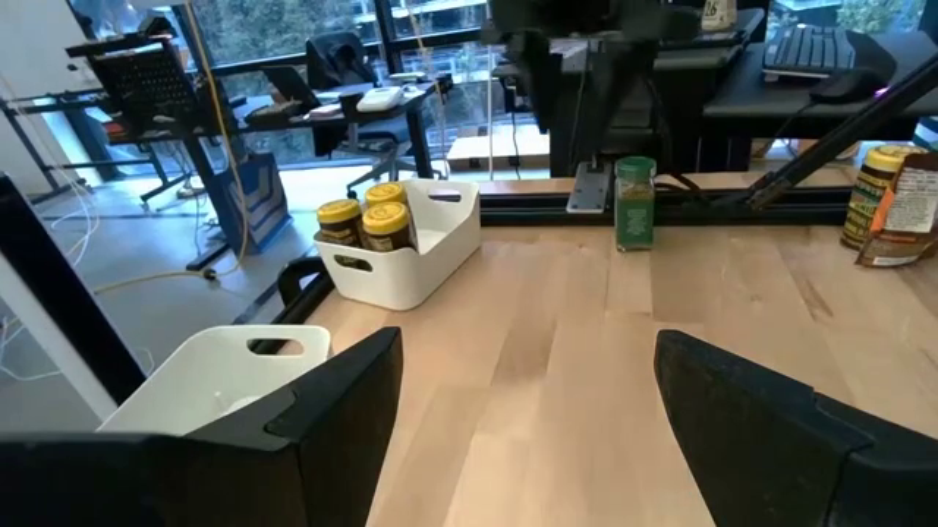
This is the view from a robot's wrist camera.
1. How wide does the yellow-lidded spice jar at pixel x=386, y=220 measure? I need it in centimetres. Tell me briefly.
Width-wise, the yellow-lidded spice jar at pixel x=386, y=220 comes in at 4.7 cm.
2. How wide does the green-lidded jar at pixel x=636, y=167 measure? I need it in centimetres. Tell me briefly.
Width-wise, the green-lidded jar at pixel x=636, y=167 comes in at 4.2 cm.
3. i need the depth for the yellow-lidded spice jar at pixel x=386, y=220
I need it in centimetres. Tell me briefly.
The yellow-lidded spice jar at pixel x=386, y=220 is at a depth of 49.8 cm.
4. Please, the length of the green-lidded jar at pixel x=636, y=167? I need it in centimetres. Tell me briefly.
The longest side of the green-lidded jar at pixel x=636, y=167 is approximately 11.0 cm.
